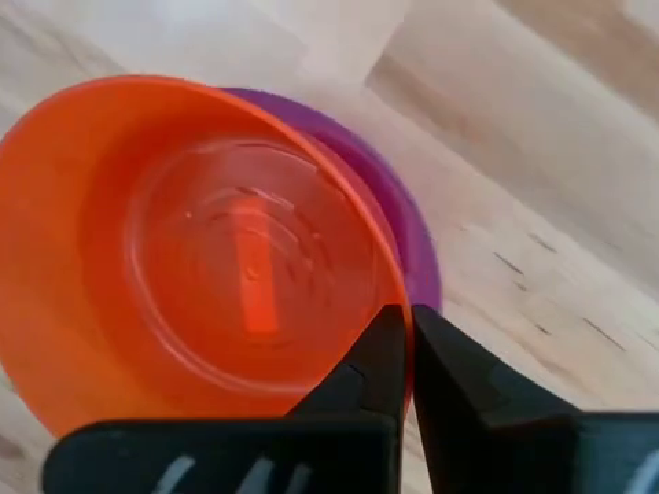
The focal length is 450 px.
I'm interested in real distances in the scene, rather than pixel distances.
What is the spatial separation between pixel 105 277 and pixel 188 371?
0.040m

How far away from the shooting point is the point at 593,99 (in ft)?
0.440

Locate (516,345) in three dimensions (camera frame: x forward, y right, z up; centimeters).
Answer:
(16.8, 7.3, -3.8)

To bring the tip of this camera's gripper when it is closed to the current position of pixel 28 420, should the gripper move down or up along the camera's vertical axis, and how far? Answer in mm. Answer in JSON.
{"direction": "down", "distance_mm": 79}

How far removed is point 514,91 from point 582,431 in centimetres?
13.1

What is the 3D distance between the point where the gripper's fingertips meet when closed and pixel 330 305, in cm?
3.8

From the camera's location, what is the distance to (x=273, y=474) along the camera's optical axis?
0.037m

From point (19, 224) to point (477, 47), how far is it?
0.144 m

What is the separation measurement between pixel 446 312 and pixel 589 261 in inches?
2.15

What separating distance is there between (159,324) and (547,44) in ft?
0.503

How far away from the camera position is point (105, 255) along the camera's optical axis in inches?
5.70

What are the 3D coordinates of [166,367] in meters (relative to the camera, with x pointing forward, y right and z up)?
(0.151, -0.053, -0.039)

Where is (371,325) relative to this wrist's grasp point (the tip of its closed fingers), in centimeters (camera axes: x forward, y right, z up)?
(-1.6, -1.1, 0.2)

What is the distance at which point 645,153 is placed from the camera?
0.441 feet

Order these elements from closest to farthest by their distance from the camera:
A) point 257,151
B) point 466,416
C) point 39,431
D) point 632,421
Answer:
point 632,421 → point 466,416 → point 257,151 → point 39,431

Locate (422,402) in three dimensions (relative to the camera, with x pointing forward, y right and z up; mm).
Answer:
(86, 18, -31)

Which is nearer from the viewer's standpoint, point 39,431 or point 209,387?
point 209,387

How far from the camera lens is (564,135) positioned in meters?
0.140

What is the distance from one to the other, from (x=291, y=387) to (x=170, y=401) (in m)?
0.039

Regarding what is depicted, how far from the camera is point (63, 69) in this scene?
18.4cm

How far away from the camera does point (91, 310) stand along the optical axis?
145mm

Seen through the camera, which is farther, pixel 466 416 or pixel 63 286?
pixel 63 286

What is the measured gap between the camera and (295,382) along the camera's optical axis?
146 millimetres

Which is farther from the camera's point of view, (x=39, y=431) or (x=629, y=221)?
(x=39, y=431)

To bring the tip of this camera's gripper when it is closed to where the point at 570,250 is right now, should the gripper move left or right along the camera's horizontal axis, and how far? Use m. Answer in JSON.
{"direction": "right", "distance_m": 0.065}

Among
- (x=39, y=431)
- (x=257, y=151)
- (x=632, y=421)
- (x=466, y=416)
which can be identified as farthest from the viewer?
(x=39, y=431)

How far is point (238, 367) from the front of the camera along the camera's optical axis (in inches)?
5.93
